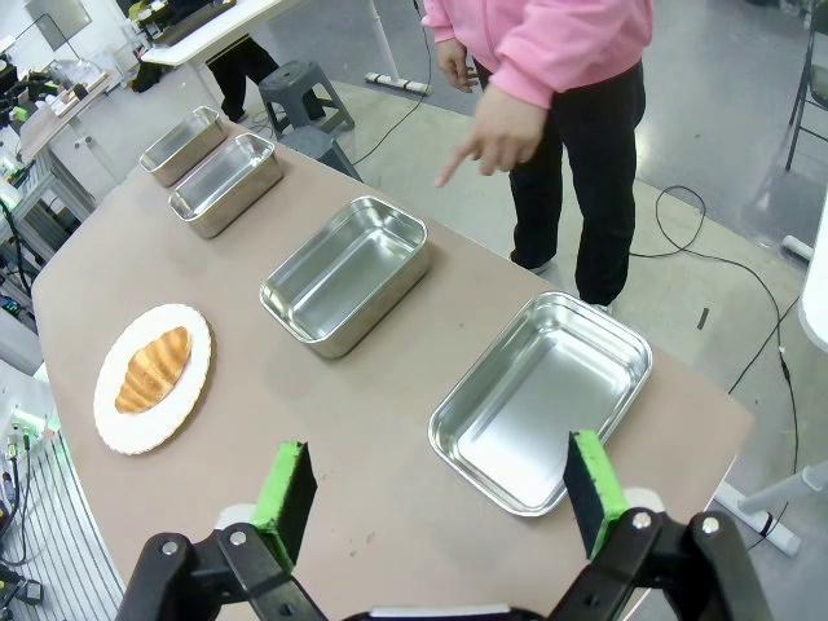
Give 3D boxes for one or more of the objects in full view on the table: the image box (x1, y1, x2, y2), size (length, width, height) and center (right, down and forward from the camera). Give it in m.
1. shallow metal tray: [430, 292, 652, 516]; [0.184, 0.126, 0.047]; [0.114, 0.081, 0.396] m
2. shallow metal tray: [260, 197, 430, 358]; [0.187, 0.139, 0.054]; [-0.071, -0.040, 0.527] m

